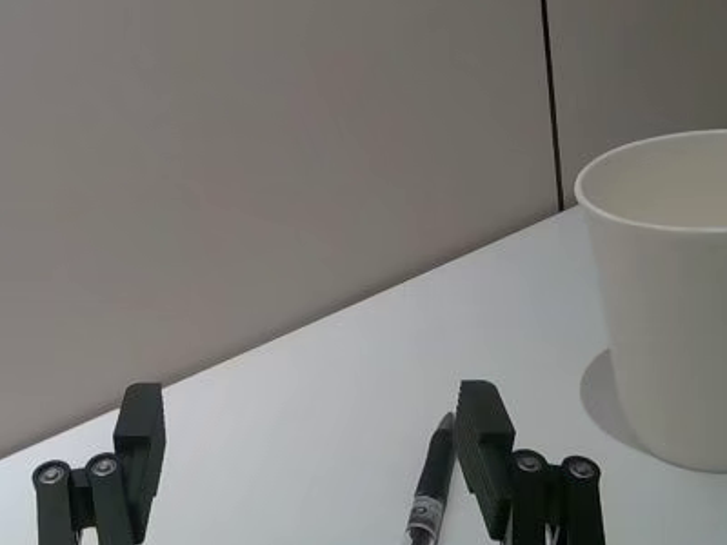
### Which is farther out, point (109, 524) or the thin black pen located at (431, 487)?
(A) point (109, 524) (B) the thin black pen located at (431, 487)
B

